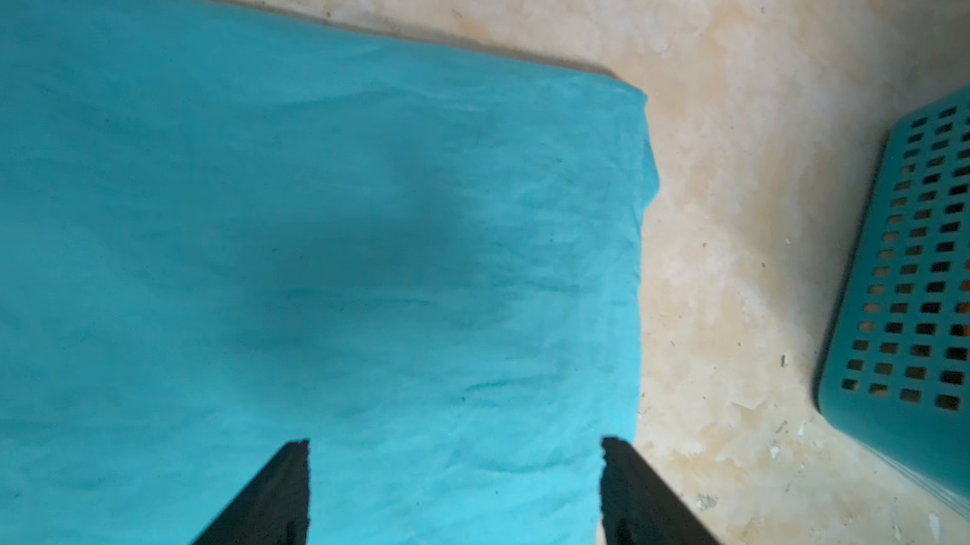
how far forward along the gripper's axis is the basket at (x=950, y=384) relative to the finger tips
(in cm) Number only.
7.5
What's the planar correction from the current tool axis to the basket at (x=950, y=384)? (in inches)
right by 8.6; down by 2.3
